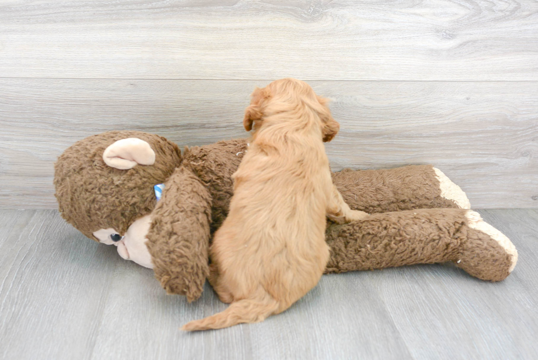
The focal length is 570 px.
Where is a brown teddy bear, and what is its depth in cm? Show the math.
Location: (206, 193)
Opposite edges: (54, 183), (505, 236)
Apparent span = √((505 - 54)² + (236 - 183)²) = 454 px
Physical span ≈ 62.8 cm
Distance from the camera = focal length · physical span / apparent span = 570 · 62.8 / 454 = 78.8 cm
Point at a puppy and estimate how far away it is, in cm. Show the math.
Location: (276, 208)
Opposite edges: (250, 320), (305, 83)
Apparent span = √((305 - 250)² + (320 - 83)²) = 243 px
Physical span ≈ 30.3 cm
Distance from the camera = focal length · physical span / apparent span = 570 · 30.3 / 243 = 71.1 cm
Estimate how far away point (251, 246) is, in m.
0.689
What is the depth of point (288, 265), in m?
0.684
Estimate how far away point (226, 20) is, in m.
0.822
